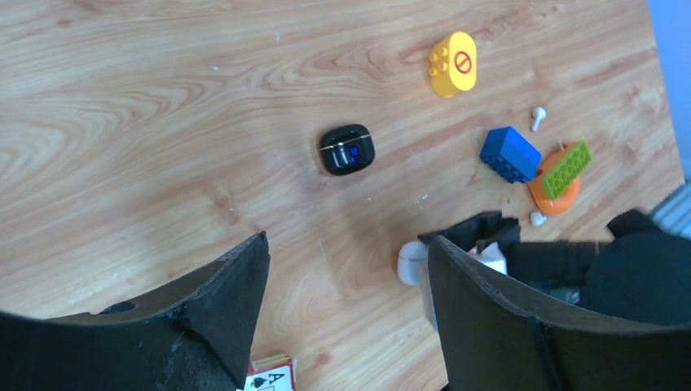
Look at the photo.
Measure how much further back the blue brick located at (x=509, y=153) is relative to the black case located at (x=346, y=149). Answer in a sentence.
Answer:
The gap is 8.2 cm.
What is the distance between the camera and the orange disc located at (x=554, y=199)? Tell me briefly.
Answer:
45.4 cm, roughly.
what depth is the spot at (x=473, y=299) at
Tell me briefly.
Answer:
Around 9.7 cm.
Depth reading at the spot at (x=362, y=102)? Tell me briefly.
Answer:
Approximately 35.7 cm.
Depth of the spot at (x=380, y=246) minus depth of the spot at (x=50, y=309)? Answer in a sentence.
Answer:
Depth difference is 12.0 cm.
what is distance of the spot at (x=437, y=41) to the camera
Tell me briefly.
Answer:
Estimated at 40.1 cm.
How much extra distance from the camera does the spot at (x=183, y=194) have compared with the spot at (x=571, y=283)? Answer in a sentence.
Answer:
The spot at (x=183, y=194) sits 4.5 cm further back.
